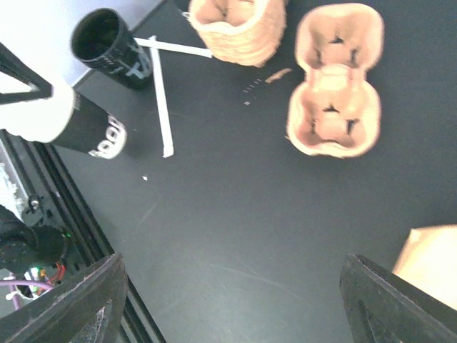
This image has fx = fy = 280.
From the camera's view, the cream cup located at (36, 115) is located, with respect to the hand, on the left.
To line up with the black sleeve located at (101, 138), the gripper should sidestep left.
